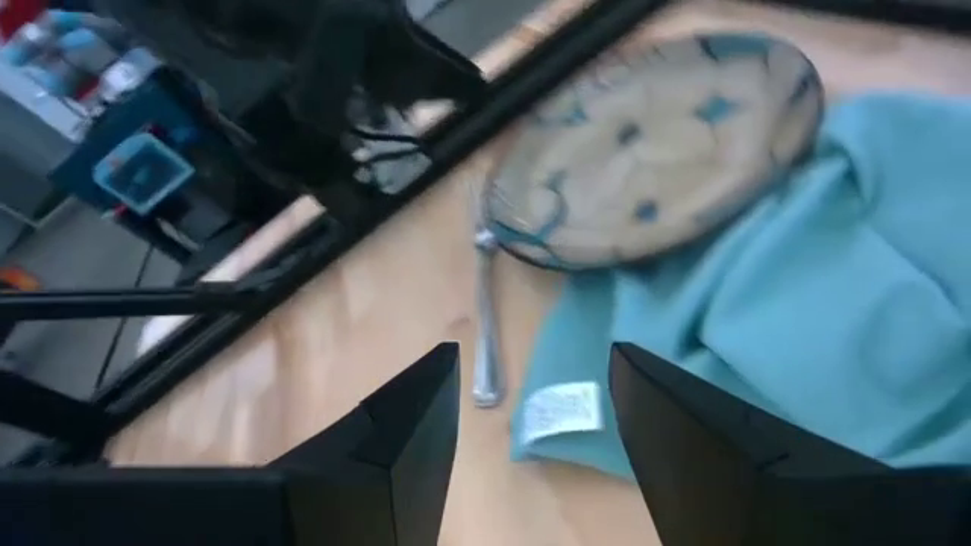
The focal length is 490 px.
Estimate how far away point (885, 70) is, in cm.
27.6
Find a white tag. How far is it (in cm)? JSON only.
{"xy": [557, 405], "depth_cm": 22.4}
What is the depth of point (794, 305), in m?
0.190
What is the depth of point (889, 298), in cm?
17.9
